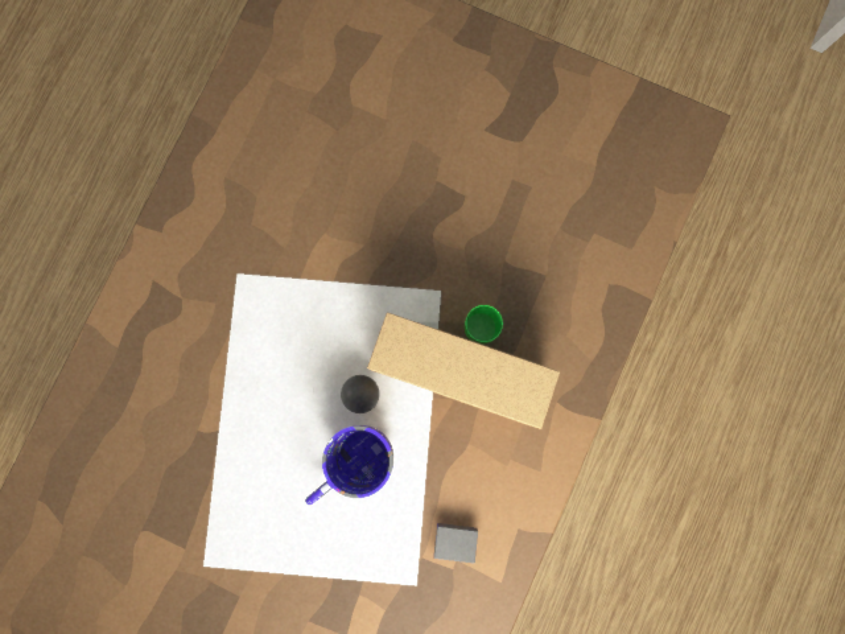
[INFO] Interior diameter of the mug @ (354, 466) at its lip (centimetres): 6 centimeters
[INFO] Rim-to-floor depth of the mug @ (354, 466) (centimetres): 8 centimeters
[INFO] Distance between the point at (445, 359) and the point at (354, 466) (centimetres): 18 centimeters
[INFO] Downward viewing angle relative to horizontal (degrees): 84°
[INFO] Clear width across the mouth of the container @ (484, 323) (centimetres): 4 centimeters
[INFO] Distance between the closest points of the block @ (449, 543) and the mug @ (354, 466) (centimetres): 8 centimeters
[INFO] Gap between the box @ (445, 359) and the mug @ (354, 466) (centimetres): 6 centimeters
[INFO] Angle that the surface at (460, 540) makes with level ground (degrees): 0°
